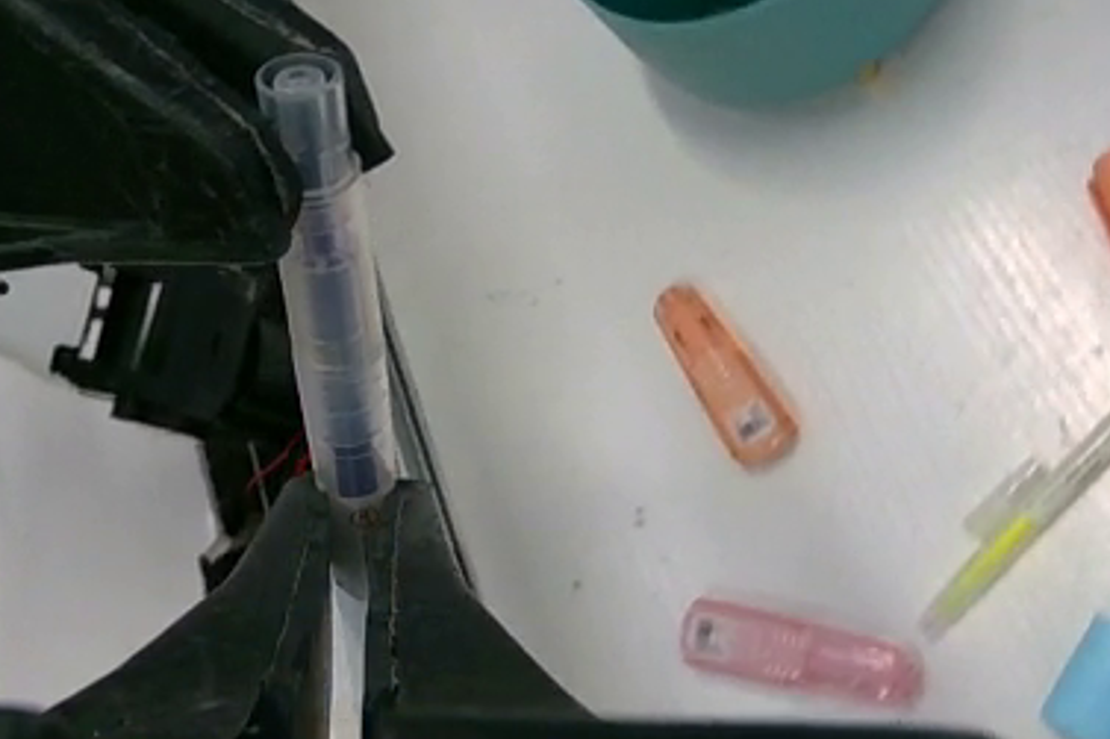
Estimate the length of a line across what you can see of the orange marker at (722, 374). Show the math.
Physical size ≈ 8.6 cm
Opposite edges: (666, 290), (779, 459)
Apparent size = √((779 − 666)² + (459 − 290)²) = 203 px
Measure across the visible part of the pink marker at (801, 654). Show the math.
Physical size ≈ 8.6 cm
Opposite edges: (683, 628), (921, 682)
Apparent size = √((921 − 683)² + (682 − 628)²) = 244 px
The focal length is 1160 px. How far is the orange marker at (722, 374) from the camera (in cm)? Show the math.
Depth = focal length × physical size / apparent size = 1160 × 8.6 / 203 = 49.1 cm
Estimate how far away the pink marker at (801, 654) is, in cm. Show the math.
Depth = focal length × physical size / apparent size = 1160 × 8.6 / 244 = 40.9 cm
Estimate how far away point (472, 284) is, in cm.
56.6
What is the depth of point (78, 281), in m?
0.481
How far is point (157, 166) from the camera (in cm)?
11.1
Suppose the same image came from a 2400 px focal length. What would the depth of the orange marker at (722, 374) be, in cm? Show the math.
Depth = focal length × physical size / apparent size = 2400 × 8.6 / 203 = 101.7 cm
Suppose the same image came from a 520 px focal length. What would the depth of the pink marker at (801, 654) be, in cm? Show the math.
Depth = focal length × physical size / apparent size = 520 × 8.6 / 244 = 18.3 cm
